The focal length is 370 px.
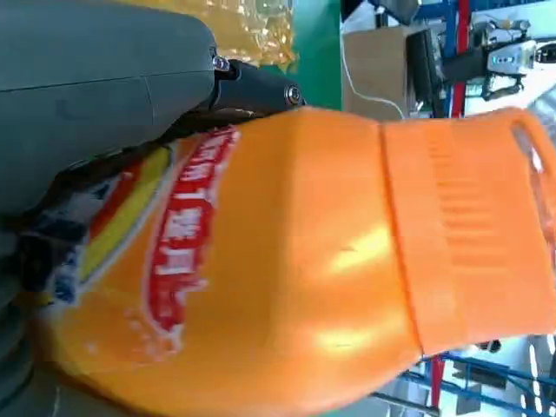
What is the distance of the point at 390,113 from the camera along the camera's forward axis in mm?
747

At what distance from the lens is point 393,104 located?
29.17 inches

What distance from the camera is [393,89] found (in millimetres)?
738

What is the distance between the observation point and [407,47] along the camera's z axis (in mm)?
739

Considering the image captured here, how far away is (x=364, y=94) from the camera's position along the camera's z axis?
756mm

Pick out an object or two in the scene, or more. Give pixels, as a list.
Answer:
- bottle (313, 261)

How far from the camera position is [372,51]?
0.742 m
